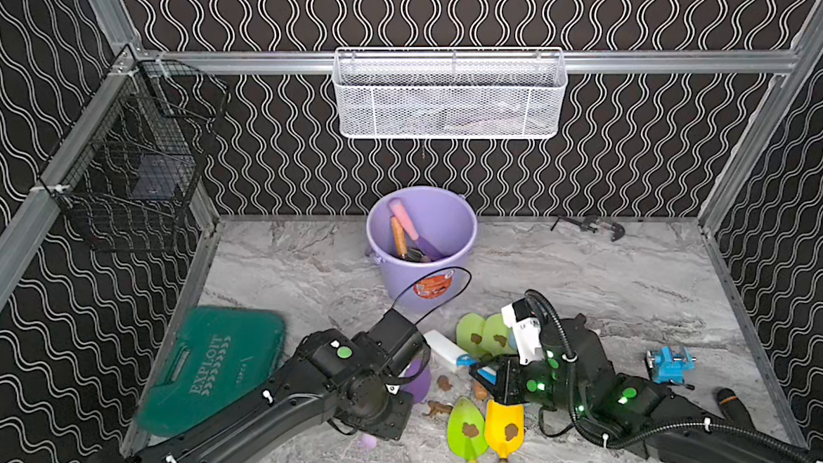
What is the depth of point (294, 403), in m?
0.50
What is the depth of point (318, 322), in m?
1.06
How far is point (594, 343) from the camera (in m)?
0.62
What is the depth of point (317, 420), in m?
0.53
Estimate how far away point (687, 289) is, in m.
1.11
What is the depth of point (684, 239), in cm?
119.3
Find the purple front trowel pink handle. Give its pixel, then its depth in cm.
(429, 249), 112.8 cm
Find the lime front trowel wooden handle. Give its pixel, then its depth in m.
(400, 236), 1.041 m
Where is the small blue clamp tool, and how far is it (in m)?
(672, 367), 0.944 m
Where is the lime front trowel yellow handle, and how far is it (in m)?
(466, 431), 0.909 m
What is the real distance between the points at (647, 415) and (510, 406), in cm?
19.7
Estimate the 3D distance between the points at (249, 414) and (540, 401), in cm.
38.2
